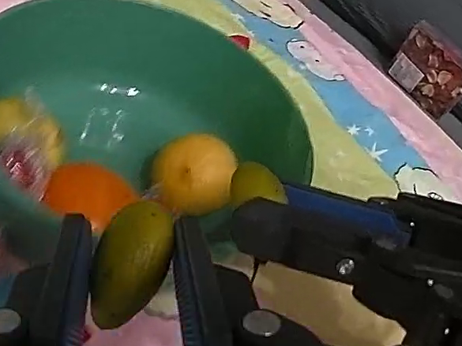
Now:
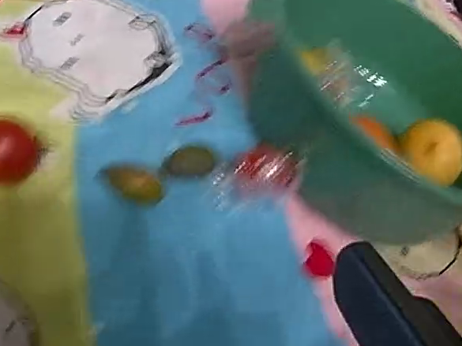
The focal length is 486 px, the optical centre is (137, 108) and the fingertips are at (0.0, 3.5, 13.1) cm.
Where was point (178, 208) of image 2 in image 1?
out of view
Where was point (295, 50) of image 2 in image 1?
out of view
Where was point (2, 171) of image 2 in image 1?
out of view
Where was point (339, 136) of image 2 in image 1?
[17, 212]
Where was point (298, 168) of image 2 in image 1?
out of view
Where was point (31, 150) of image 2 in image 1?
out of view
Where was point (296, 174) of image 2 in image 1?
out of view
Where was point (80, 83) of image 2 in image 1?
out of view
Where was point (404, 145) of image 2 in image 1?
[153, 174]
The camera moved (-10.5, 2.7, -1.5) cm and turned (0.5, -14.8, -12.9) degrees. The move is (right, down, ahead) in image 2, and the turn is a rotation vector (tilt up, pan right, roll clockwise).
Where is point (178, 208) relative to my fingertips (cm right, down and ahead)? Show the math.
Same point in image 1: out of view, so can't triangulate
Depth by eye ≈ 24.1 cm
Right of the camera = (x − centre x) × depth / focal length = (178 − 137) × 24.1 / 486 = 2.0 cm
Down from the camera = (y − centre y) × depth / focal length = (208 − 108) × 24.1 / 486 = 5.0 cm
From the fingertips = (right, down, depth) − fingertips = (2.0, 5.0, 24.1) − (0.0, 3.5, 13.1) = (2.0, 1.5, 11.0) cm
Would closing now pinch that exact spot? no
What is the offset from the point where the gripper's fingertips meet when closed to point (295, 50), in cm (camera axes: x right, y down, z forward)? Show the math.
Same point in image 1: out of view, so can't triangulate
Depth by eye ≈ 24.2 cm
Right of the camera ≈ 8.2 cm
Down from the camera ≈ -3.1 cm
From the fingertips = (right, down, depth) − fingertips = (8.2, -3.1, 24.2) − (0.0, 3.5, 13.1) = (8.2, -6.6, 11.1) cm
Would closing now pinch that exact spot? no
